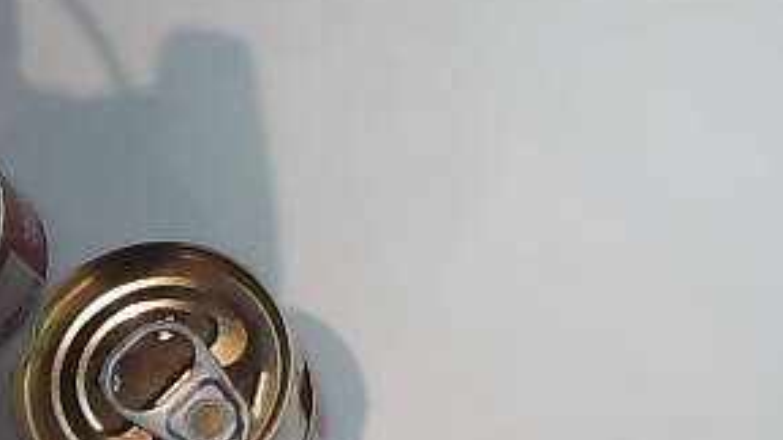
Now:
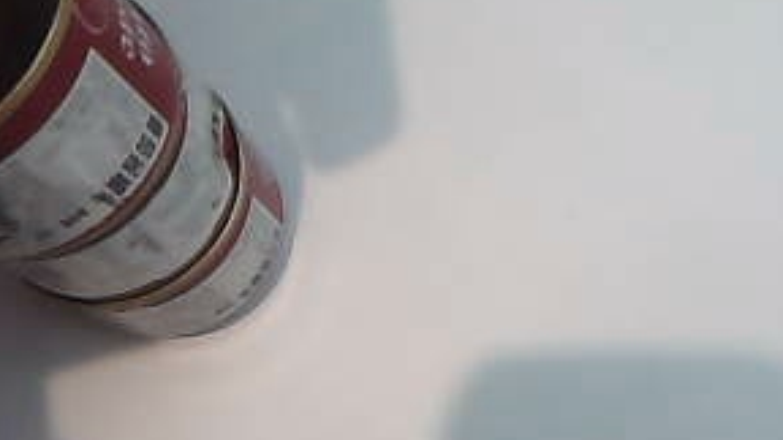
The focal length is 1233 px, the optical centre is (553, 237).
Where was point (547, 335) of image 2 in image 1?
out of view
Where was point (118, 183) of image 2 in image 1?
moved
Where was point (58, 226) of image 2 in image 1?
moved
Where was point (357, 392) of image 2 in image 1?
out of view
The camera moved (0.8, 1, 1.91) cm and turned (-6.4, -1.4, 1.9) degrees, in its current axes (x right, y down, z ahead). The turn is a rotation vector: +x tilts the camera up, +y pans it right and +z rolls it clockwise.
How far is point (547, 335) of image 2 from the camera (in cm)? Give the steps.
In image 1: out of view, so can't triangulate
Depth by eye ≈ 29.7 cm
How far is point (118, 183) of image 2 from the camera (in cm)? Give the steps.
In image 1: it moved, so can't triangulate
Depth by eye ≈ 21.2 cm
